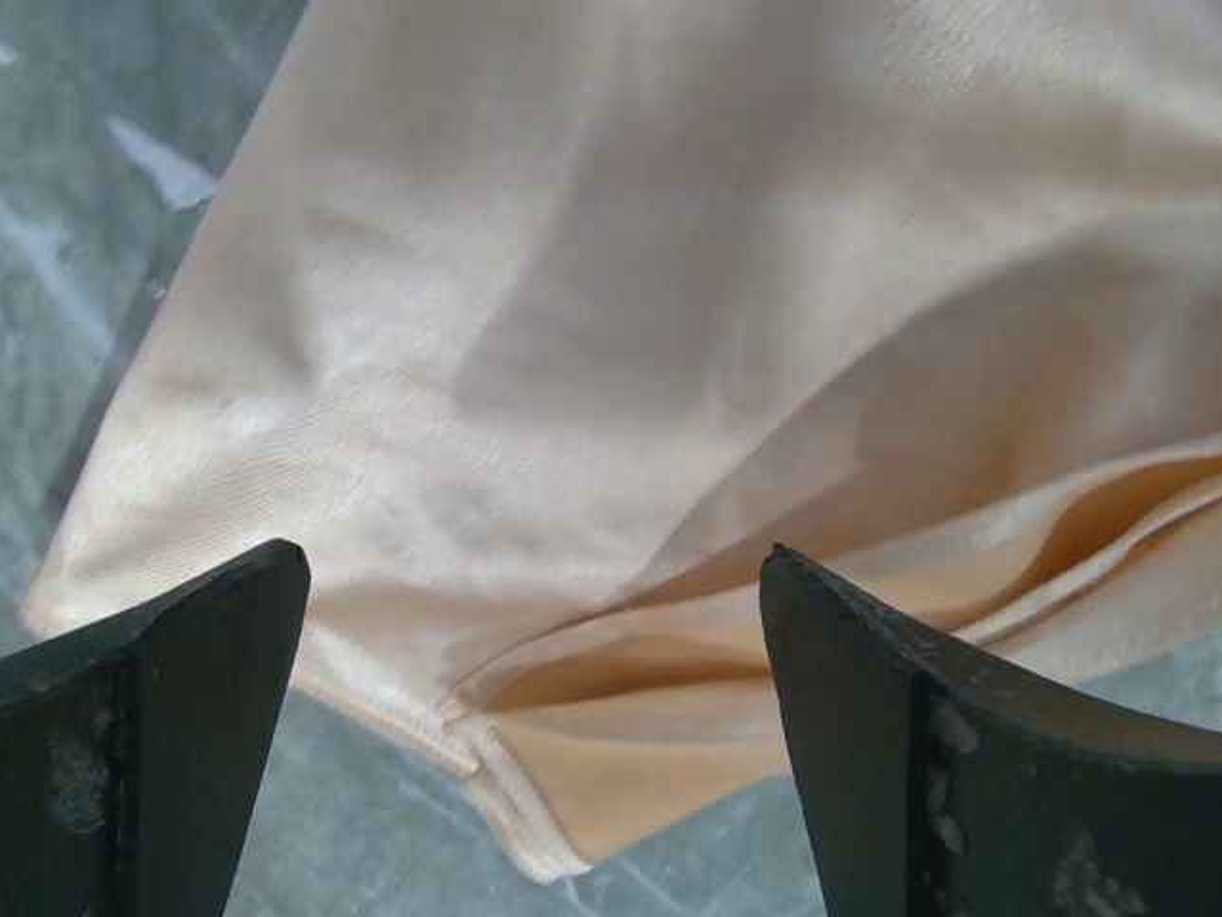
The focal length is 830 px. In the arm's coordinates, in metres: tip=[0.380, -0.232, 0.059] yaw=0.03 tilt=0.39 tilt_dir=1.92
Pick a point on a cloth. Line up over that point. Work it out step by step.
Cloth: at (678, 281)
Going straight down, the gripper lands at: (558, 453)
Error right in the picture: about 0.023 m
Error up in the picture: about 0.040 m
Picture right, in the arm's axes = (cos(yaw), sin(yaw)) = (cos(0.03), sin(0.03)) = (1.000, 0.030)
Picture up, in the arm's axes = (-sin(yaw), cos(yaw)) = (-0.030, 1.000)
Move = error right * picture right + error up * picture up = 0.023 * (1.000, 0.030) + 0.040 * (-0.030, 1.000) = (0.022, 0.041) m
Target = tip + move = (0.380, -0.232) + (0.022, 0.041) = (0.402, -0.191) m
Distance to move = sqrt(0.022^2 + 0.041^2) = 0.047 m
Lined up to begin with (within 0.02 m)? 0.047 >= 0.02, so no
